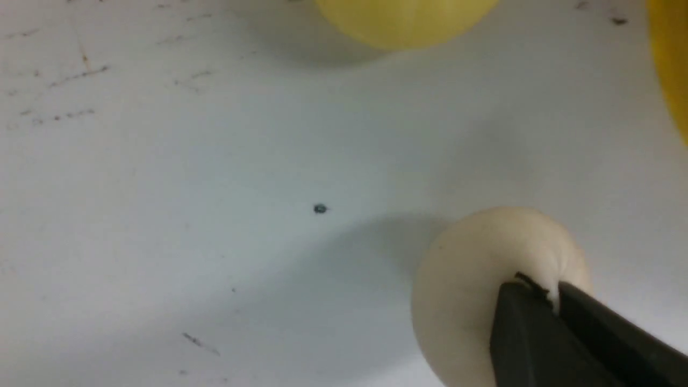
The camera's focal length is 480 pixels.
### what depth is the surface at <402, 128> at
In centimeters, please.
15 centimeters

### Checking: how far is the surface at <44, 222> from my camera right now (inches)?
6 inches

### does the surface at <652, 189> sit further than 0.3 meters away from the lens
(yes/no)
No

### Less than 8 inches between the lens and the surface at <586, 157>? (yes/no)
Yes

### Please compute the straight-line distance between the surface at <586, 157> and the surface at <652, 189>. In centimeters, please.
3 centimeters

